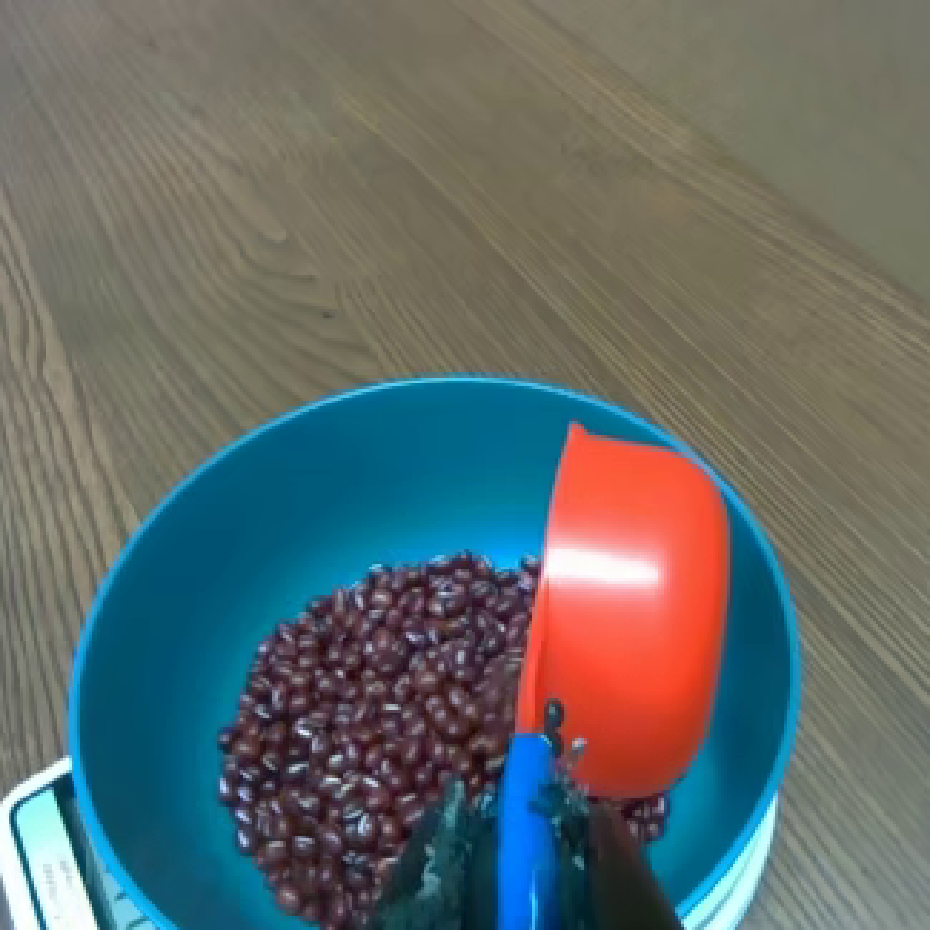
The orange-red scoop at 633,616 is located 48mm from the end effector's fingertips.
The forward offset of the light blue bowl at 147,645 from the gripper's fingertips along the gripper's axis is 128mm.
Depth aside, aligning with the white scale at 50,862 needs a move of 147mm left and 133mm down.
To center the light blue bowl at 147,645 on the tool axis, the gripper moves 104mm left and 58mm down.
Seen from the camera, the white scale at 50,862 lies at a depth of 267mm.
